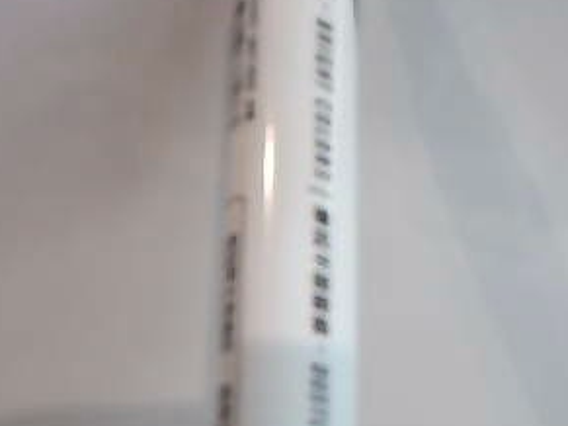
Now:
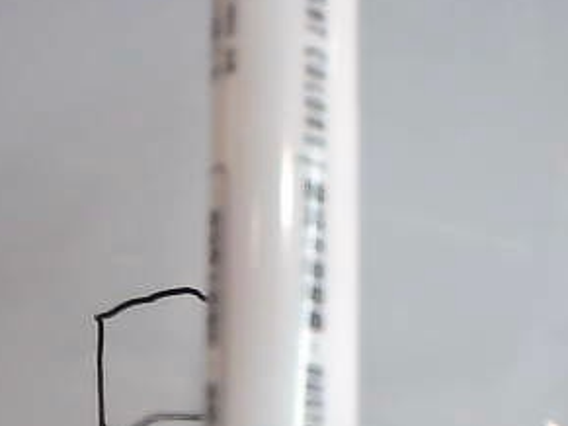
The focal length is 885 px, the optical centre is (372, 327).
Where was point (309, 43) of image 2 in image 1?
moved
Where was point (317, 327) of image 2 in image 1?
moved
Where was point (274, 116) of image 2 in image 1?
moved
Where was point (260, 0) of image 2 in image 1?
moved
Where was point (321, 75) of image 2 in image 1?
moved
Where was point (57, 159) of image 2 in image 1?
out of view
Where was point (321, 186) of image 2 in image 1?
moved
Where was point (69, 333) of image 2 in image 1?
out of view
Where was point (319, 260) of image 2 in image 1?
moved
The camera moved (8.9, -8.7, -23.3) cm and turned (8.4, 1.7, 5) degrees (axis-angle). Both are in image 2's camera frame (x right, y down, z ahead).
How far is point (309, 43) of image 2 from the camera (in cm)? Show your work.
Match in image 1: it moved, so can't triangulate
Depth by eye ≈ 8.6 cm
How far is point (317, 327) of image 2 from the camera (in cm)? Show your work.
Match in image 1: it moved, so can't triangulate
Depth by eye ≈ 8.4 cm
